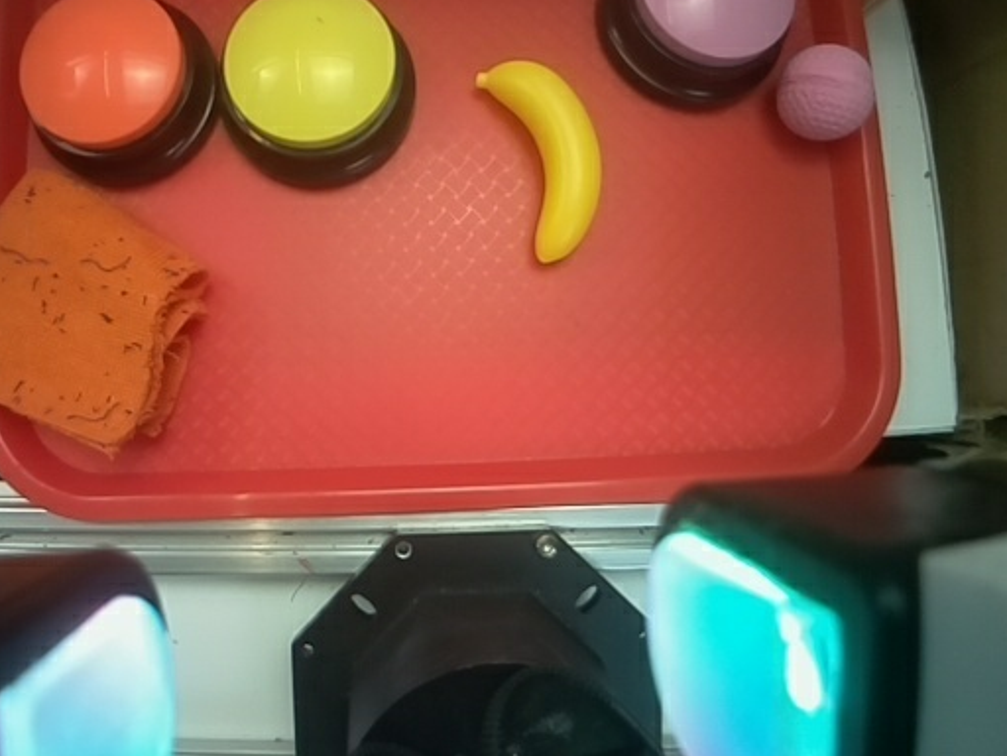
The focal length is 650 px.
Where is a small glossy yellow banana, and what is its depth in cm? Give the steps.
Pixel: (553, 154)
Opposite edges: (519, 61), (582, 242)
Size in pixels = √((582 - 519)² + (242 - 61)²) = 192 px
Physical size ≈ 8.1 cm
Distance = focal length × physical size / size in pixels = 650 × 8.1 / 192 = 27.4 cm
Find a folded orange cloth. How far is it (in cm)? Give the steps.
Pixel: (65, 308)
Opposite edges: (33, 420), (124, 213)
Size in pixels = √((124 - 33)² + (420 - 213)²) = 226 px
Physical size ≈ 9.1 cm
Distance = focal length × physical size / size in pixels = 650 × 9.1 / 226 = 26.2 cm
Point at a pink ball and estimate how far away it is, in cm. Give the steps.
Pixel: (823, 93)
Opposite edges: (777, 92), (874, 92)
Size in pixels = 874 - 777 = 97 px
Physical size ≈ 3.9 cm
Distance = focal length × physical size / size in pixels = 650 × 3.9 / 97 = 26.1 cm
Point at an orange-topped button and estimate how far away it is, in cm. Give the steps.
Pixel: (109, 71)
Opposite edges: (26, 106), (179, 30)
Size in pixels = √((179 - 26)² + (106 - 30)²) = 171 px
Physical size ≈ 7.1 cm
Distance = focal length × physical size / size in pixels = 650 × 7.1 / 171 = 27.0 cm
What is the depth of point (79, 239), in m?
0.259
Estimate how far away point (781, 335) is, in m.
0.289
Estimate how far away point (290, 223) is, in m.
0.287
